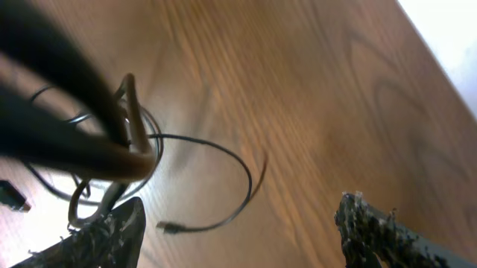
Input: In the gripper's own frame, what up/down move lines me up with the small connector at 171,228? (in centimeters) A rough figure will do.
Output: 20 cm down
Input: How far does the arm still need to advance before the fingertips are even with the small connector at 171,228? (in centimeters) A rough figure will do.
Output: 19 cm
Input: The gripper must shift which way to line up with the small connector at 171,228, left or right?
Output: left
